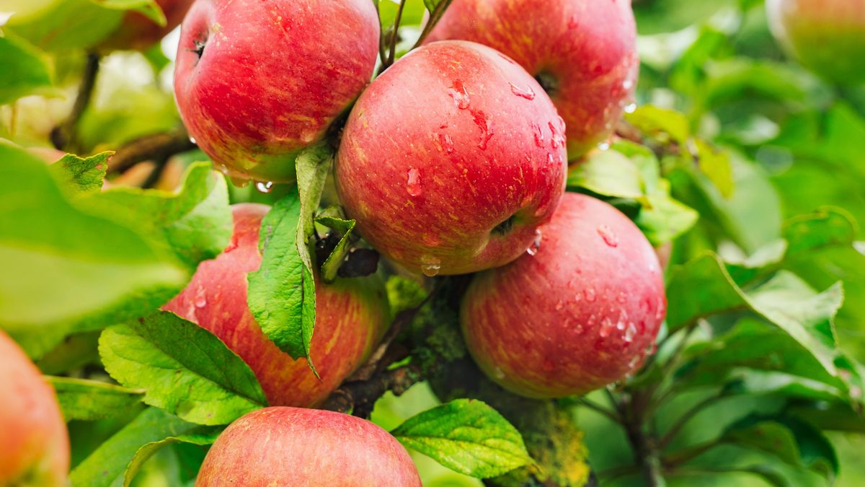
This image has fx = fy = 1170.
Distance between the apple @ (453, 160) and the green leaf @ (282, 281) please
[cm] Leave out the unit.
6.7
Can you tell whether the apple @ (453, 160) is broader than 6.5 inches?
no
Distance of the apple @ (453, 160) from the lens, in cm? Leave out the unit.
36.4
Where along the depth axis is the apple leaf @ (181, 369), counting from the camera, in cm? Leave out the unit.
39.1
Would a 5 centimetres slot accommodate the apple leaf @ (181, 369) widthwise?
yes
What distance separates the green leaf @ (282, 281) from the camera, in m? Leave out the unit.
0.373
